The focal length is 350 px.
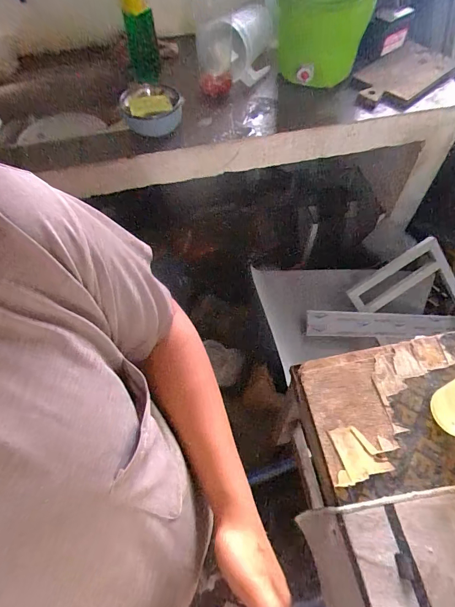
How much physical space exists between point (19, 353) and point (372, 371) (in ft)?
1.808

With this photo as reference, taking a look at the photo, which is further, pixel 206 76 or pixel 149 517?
pixel 206 76

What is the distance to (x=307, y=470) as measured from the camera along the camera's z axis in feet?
2.473

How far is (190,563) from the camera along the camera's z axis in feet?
1.093

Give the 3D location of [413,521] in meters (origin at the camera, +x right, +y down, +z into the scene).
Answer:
(0.256, 0.300, 0.488)

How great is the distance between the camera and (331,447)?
1.790 ft

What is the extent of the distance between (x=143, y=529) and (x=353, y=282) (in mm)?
1007

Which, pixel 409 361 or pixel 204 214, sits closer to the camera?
pixel 409 361

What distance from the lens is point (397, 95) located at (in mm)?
929

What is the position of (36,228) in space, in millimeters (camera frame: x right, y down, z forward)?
(-110, -43, 204)

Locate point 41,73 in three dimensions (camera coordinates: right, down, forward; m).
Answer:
(-0.532, -0.658, 1.015)

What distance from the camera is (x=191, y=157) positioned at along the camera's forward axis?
2.877 ft

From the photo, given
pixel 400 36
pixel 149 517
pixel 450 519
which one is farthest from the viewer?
pixel 400 36

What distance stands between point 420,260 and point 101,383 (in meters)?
1.147

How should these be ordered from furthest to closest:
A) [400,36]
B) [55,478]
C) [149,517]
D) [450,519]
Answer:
[400,36] > [450,519] > [149,517] > [55,478]

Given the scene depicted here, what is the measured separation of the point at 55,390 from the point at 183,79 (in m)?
1.066

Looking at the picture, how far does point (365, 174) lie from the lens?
1.104 m

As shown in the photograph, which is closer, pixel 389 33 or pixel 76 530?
pixel 76 530

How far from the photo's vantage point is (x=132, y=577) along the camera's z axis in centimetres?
26.3

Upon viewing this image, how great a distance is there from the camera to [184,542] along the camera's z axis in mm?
324

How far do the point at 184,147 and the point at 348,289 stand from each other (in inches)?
25.39

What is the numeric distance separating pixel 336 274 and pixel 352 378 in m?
0.584

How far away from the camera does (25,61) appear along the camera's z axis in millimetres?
1025
